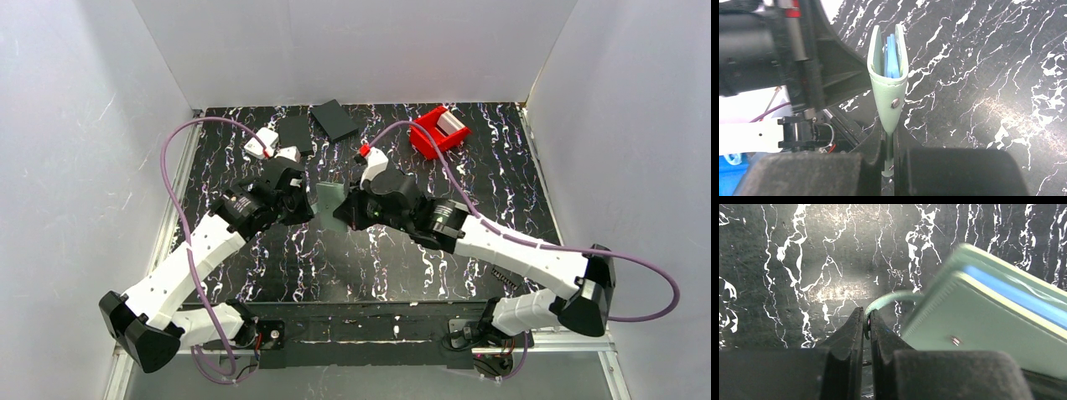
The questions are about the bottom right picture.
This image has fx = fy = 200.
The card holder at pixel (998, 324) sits 8.5 centimeters from the gripper's fingertips.
